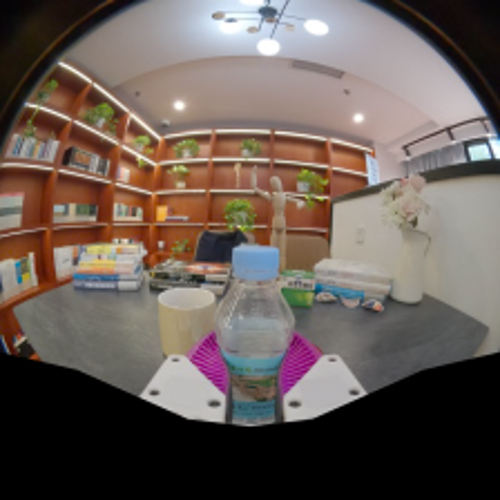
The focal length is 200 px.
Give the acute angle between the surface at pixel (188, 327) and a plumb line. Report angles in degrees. 3
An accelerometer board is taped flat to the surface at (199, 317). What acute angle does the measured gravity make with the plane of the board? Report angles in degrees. 2
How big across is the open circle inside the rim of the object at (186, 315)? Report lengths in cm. 7
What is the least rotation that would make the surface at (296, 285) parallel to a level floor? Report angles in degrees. 87
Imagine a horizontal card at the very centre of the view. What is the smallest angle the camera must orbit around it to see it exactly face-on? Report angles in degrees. 83
